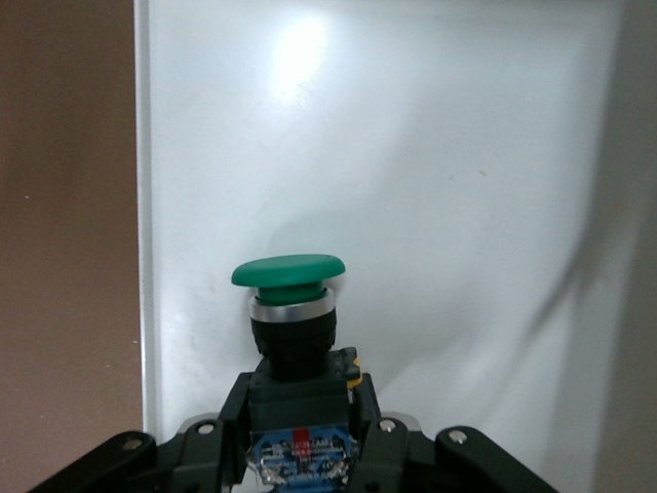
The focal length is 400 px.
Seen from the camera, pixel (371, 342) lies at a depth of 173 mm.
Of the two, pixel (139, 390) and pixel (403, 203), the farther is pixel (139, 390).
Pixel (331, 187) lies at roughly 161 mm from the camera.
The additional distance from the camera to pixel (12, 153), beyond pixel (404, 220), is 72 mm.
The z-distance from the camera to pixel (36, 118) is 232 mm.
A straight line from pixel (403, 203) to pixel (12, 153) would be 235 mm long.
The distance from pixel (331, 187) to pixel (36, 118) is 195 mm.
